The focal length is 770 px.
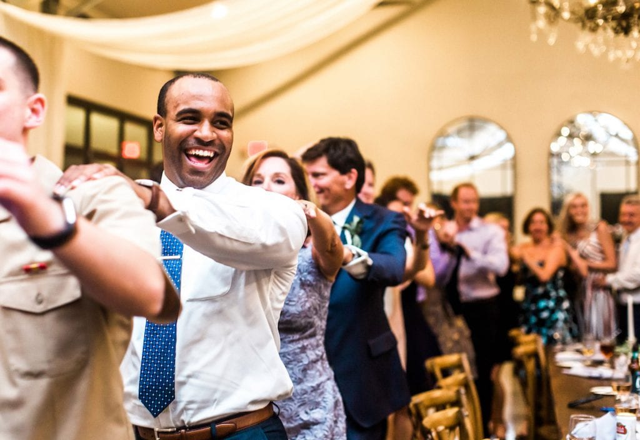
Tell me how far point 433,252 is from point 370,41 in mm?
5546

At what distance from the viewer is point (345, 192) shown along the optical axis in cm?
294

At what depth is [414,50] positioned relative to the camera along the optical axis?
384 inches

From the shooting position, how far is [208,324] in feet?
5.39

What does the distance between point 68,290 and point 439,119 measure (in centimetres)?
876

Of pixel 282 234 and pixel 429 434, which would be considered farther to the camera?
pixel 429 434

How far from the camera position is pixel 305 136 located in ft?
32.8

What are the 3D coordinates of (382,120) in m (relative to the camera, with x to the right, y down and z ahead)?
(0.80, -1.27, 9.75)

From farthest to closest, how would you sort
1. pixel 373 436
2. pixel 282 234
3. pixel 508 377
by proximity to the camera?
pixel 508 377 → pixel 373 436 → pixel 282 234

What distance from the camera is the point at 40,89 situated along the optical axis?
254 inches

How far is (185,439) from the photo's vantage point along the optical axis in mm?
1633

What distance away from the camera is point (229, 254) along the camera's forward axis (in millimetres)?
1462

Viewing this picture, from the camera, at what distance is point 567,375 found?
3742mm

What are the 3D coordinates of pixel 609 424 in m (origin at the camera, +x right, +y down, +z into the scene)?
(0.81, 0.58, 2.15)

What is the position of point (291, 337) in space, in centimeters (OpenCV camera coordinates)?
(-8, 34, 222)

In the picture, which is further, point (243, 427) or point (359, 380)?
point (359, 380)

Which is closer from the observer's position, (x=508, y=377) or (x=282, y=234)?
(x=282, y=234)

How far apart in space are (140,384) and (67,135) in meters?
6.72

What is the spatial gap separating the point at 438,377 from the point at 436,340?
108 centimetres

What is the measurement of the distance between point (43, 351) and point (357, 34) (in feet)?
30.3

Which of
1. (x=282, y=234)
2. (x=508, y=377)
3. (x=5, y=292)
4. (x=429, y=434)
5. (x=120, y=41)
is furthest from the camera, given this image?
(x=508, y=377)

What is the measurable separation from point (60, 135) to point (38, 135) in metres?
0.30

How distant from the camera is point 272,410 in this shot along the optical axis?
178cm
